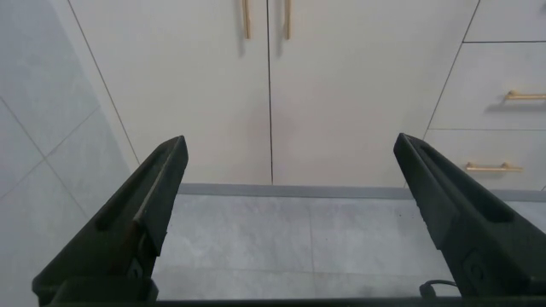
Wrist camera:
Question: Judging from the image, how far is the double cabinet doors at pixel (271,86) from the point at (45,133)? Reply in plain English.
Answer: 49.1 cm or so.

Question: How far back from the lens is the point at (362,108)? Reply in plain English.
Answer: The depth is 70.6 cm.

Question: Estimate depth: the double cabinet doors at pixel (271,86). Reply in plain English.
Answer: I'd estimate 67.5 cm.

Question: How far does the point at (522,54) lie from the point of view of this shot? Reply in plain English.
Answer: About 60.4 cm from the camera.

